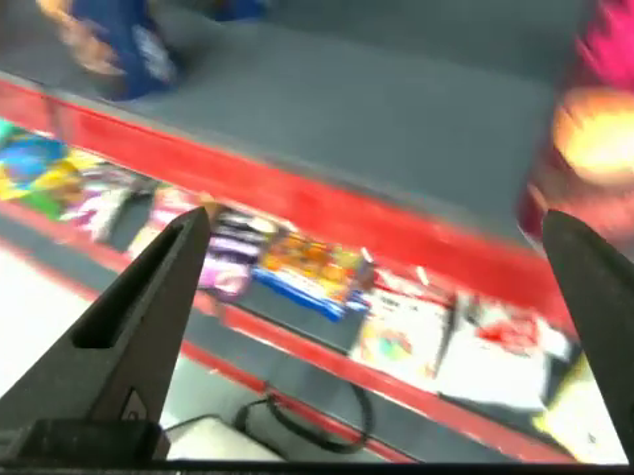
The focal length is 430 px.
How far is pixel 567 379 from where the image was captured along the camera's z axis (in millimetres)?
564

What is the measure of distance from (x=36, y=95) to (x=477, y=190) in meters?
0.371

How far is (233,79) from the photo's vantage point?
0.350 m

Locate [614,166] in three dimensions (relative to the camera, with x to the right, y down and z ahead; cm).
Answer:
(11.9, -2.8, 16.8)

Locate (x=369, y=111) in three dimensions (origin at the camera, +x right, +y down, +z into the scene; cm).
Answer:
(3.7, -9.0, 30.9)

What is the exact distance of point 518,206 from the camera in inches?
9.61

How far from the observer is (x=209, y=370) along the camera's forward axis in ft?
3.642

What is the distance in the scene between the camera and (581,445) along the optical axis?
513 mm

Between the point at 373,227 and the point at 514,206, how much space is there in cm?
8.4

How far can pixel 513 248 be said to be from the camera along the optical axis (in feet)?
0.771

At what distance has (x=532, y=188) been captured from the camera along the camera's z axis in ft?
0.717

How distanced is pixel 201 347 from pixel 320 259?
21.57 inches

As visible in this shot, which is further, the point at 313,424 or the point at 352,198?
the point at 313,424

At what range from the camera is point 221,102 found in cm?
33.7

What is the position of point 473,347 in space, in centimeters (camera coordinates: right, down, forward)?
(21.3, 15.1, 58.3)

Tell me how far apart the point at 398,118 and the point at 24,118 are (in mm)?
339

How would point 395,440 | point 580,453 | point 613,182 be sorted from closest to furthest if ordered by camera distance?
point 613,182 → point 580,453 → point 395,440

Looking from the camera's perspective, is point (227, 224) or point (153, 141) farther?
point (227, 224)

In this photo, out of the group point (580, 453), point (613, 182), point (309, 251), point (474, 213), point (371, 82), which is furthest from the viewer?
point (309, 251)

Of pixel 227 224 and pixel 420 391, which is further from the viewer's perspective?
pixel 227 224

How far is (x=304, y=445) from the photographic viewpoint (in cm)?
99.7

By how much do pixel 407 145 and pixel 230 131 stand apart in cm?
12.6

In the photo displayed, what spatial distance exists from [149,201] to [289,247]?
32.5 centimetres
